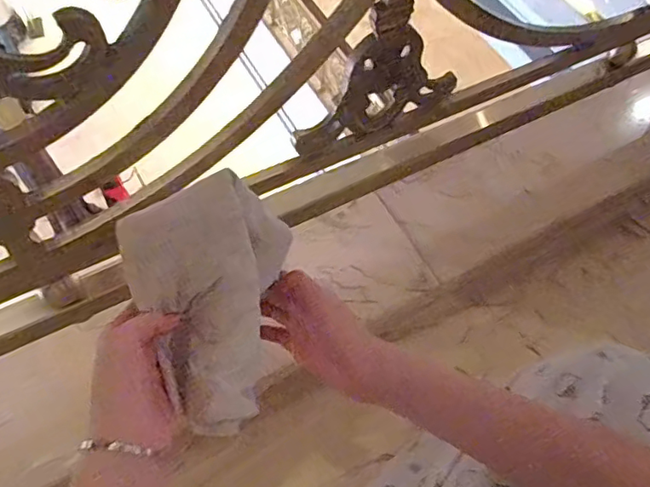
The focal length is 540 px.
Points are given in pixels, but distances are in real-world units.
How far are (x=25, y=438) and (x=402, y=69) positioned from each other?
506 mm

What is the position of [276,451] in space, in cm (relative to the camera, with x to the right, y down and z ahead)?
(-5.6, 23.9, 62.0)

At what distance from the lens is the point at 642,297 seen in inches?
28.55

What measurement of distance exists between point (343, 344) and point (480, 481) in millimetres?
161

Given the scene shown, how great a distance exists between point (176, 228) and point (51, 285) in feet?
0.450

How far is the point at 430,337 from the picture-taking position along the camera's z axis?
643 mm

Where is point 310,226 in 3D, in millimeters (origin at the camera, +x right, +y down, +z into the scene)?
(-18, -22, 670)

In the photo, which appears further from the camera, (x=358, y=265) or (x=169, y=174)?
(x=358, y=265)

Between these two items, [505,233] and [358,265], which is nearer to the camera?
[358,265]

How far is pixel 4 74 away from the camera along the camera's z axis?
28.4 cm

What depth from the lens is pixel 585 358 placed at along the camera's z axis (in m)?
0.448

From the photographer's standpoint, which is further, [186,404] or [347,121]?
[347,121]

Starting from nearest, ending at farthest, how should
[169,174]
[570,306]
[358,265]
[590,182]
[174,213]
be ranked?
[174,213] < [169,174] < [358,265] < [570,306] < [590,182]

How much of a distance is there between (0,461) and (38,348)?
4.39 inches

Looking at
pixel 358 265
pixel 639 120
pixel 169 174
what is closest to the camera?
pixel 169 174

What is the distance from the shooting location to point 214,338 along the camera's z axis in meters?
0.389

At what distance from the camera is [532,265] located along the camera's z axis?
28.63 inches

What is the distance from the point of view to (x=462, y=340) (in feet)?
2.169

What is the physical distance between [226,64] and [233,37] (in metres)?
0.019

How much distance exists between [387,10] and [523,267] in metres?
0.450

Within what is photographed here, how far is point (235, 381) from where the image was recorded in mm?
384

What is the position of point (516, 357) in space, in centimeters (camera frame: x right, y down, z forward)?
(23.7, 14.1, 66.7)

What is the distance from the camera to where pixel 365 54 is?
0.409 meters
